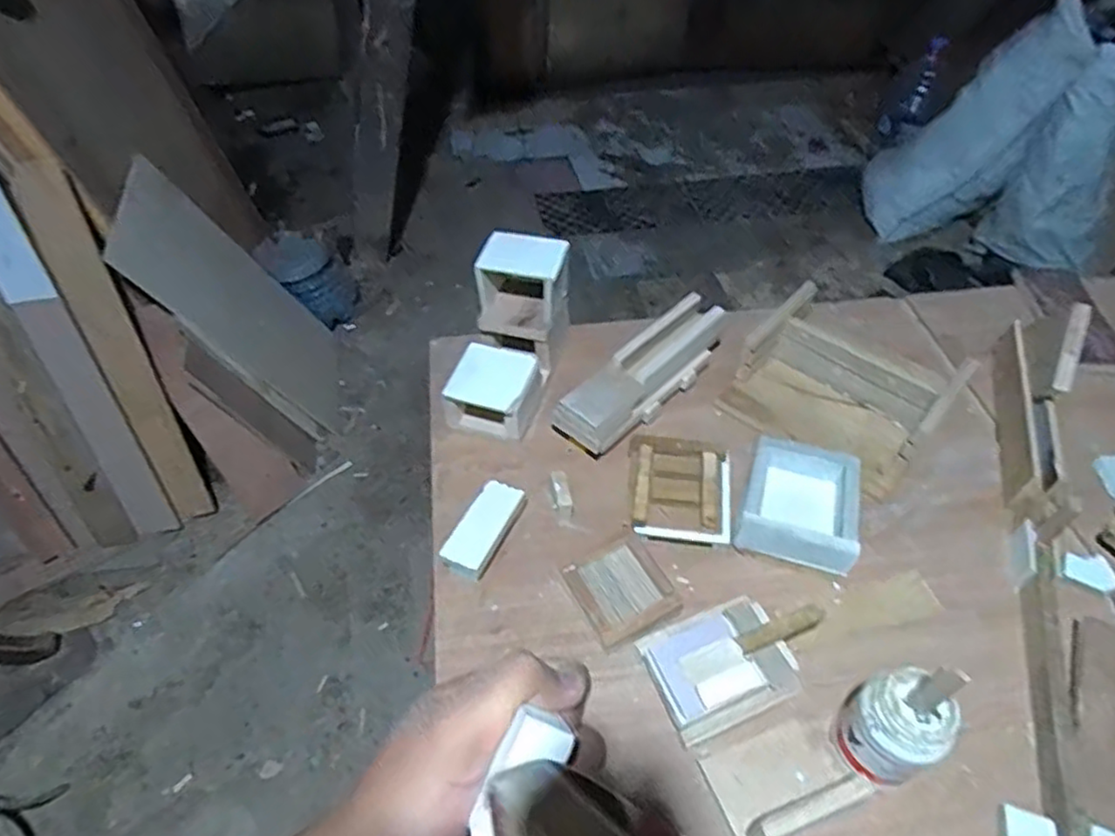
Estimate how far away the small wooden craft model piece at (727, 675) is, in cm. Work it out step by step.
Edge pixels: (662, 701), (784, 641)
Physical size ≈ 14.5 cm
Size in pixels = √((784 − 662)² + (701 − 641)²) = 136 px
Focal length ≈ 680 px
Distance = focal length × physical size ÷ size in pixels = 680 × 14.5 ÷ 136 = 72.5 cm
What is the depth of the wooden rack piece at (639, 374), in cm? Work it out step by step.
Edge pixels: (570, 438), (724, 309)
Physical size ≈ 28.5 cm
Size in pixels = √((724 − 570)² + (438 − 309)²) = 201 px
Distance = focal length × physical size ÷ size in pixels = 680 × 28.5 ÷ 201 = 96.4 cm
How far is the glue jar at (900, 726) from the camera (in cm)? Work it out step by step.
Edge pixels: (832, 726), (961, 726)
Physical size ≈ 11.8 cm
Size in pixels = 961 − 832 = 129 px
Distance = focal length × physical size ÷ size in pixels = 680 × 11.8 ÷ 129 = 62.2 cm
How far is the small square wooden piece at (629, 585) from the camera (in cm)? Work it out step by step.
Edge pixels: (599, 549), (647, 632)
Physical size ≈ 11.0 cm
Size in pixels = √((647 − 599)² + (632 − 549)²) = 96 px
Distance = focal length × physical size ÷ size in pixels = 680 × 11.0 ÷ 96 = 77.9 cm
